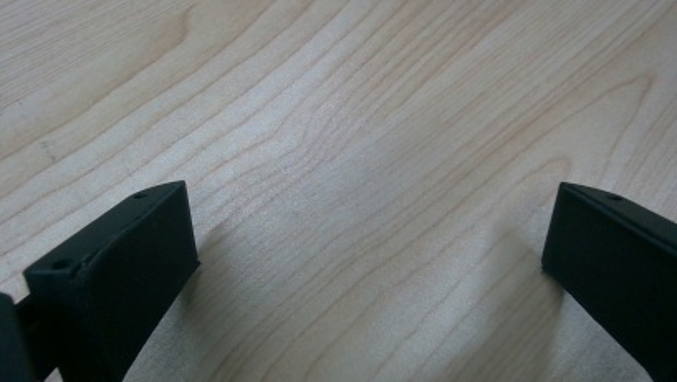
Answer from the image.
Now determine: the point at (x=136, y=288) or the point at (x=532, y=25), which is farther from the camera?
the point at (x=532, y=25)
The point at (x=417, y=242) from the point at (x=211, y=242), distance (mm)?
57 mm
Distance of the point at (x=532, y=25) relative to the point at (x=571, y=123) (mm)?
43 mm
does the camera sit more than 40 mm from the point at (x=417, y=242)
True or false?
true
